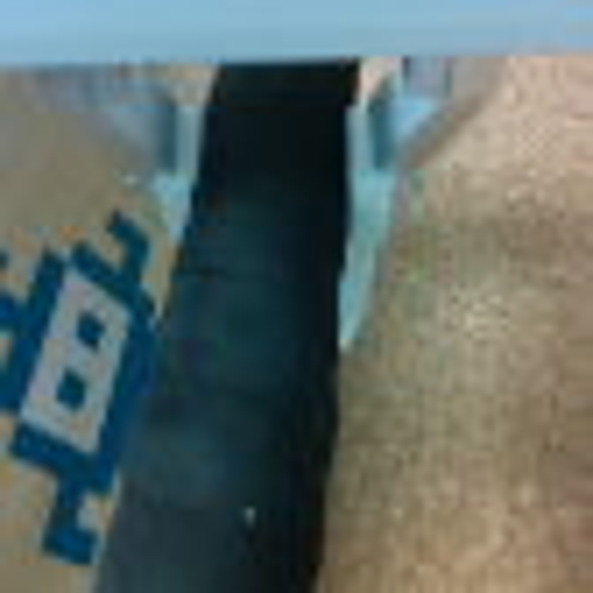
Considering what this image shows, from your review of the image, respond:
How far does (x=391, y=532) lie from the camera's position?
0.24 m

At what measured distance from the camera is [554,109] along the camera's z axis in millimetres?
298

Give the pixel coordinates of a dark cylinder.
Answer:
[243, 335]

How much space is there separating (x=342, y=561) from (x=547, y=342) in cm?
9.9

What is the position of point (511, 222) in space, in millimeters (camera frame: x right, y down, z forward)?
(78, -28, 279)

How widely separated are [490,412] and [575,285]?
0.178ft

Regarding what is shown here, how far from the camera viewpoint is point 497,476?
0.23 m

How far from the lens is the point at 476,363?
0.26m

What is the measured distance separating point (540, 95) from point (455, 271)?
0.286ft

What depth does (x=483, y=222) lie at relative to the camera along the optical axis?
0.929 feet

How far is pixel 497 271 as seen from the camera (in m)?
0.27

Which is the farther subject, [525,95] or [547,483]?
[525,95]

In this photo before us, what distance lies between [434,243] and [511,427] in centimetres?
8.0

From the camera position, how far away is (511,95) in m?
0.31

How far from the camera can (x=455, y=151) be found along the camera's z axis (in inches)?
12.05

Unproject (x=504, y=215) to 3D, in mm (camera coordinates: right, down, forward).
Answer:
(76, -31, 282)

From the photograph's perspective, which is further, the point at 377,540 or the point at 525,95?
the point at 525,95
